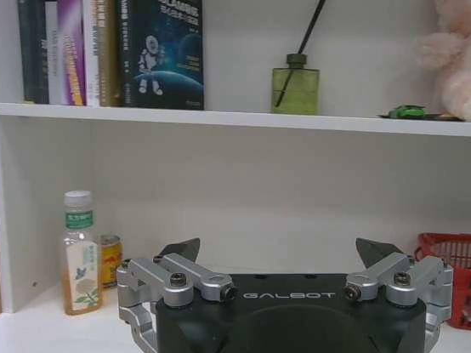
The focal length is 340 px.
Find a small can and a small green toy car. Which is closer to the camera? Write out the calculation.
Small can: at (110, 260), depth ~ 60.4 cm
Small green toy car: at (405, 112), depth ~ 50.0 cm
Comparison: 50.0 < 60.4
Answer: small green toy car
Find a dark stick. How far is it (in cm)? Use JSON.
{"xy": [314, 19], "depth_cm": 61.6}
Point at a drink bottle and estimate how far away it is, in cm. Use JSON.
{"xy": [80, 253], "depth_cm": 52.0}
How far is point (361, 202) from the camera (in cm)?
68.1
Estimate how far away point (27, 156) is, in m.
0.540
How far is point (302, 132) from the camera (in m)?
0.672
